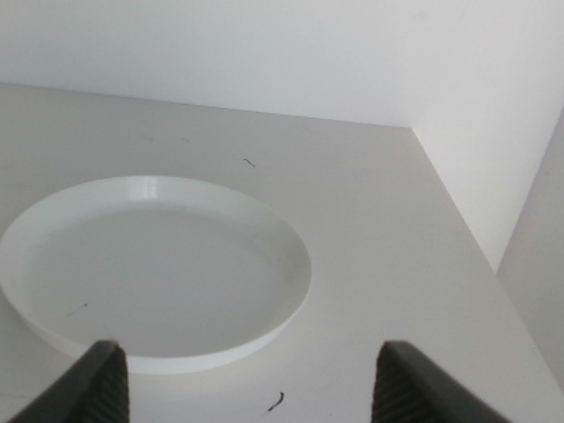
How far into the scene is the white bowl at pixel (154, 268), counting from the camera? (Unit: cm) 38.4 cm.
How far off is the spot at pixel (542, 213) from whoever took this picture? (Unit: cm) 68.0 cm.
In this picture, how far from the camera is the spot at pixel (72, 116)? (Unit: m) 0.564 m.
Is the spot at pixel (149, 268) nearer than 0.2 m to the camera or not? No.
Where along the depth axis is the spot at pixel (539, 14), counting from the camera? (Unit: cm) 60.3 cm.
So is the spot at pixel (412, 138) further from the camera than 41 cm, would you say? Yes.
